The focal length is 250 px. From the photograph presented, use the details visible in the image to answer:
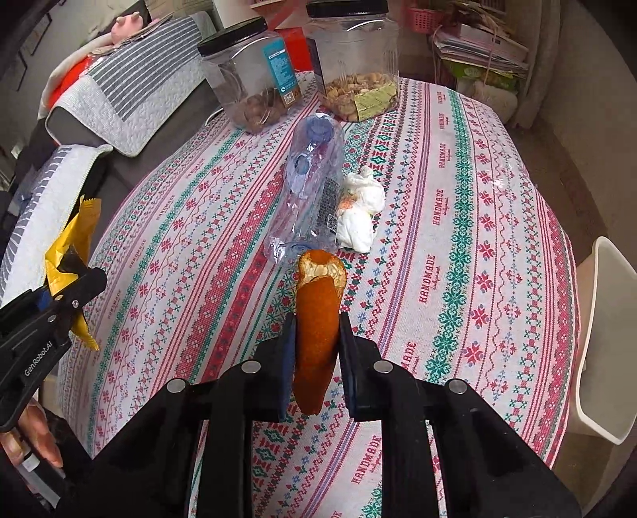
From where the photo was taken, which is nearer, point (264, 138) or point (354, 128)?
point (354, 128)

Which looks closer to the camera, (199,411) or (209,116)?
(199,411)

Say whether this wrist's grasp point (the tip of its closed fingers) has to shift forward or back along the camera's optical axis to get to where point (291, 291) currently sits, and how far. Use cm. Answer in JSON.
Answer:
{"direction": "forward", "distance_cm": 6.0}

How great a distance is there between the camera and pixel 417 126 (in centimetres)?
25.2

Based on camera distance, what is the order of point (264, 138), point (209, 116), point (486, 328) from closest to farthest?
1. point (486, 328)
2. point (264, 138)
3. point (209, 116)

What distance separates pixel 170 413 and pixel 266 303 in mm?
140

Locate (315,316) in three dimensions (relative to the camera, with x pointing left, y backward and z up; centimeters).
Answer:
(0.2, -10.8, -2.5)

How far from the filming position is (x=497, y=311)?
0.151 meters

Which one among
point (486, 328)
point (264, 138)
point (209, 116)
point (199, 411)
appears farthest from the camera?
point (209, 116)

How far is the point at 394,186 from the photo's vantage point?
0.222 m

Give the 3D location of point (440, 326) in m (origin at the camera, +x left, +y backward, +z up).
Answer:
(-0.087, -0.155, -0.047)

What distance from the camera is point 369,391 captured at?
7.0 cm

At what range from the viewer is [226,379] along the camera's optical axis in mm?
68

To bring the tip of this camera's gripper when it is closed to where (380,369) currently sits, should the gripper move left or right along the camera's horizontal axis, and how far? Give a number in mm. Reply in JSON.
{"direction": "right", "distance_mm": 20}

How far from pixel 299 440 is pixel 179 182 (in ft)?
1.098

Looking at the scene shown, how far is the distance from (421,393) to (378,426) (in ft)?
0.319

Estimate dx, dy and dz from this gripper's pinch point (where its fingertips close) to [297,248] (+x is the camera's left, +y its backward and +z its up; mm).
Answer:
(16, -41, 44)

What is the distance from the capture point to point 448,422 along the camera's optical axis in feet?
0.174

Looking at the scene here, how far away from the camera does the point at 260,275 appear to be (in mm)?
201

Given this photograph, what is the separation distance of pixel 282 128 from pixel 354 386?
1.026 ft

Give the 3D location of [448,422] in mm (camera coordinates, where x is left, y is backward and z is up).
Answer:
(-39, -53, -48)

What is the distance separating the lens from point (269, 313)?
0.186 m

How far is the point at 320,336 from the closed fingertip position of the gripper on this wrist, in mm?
27

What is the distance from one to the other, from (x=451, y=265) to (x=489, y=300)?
0.043 metres

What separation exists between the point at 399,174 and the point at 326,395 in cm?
20.8

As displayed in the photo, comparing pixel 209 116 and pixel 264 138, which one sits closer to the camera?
pixel 264 138

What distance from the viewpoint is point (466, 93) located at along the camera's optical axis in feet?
1.812
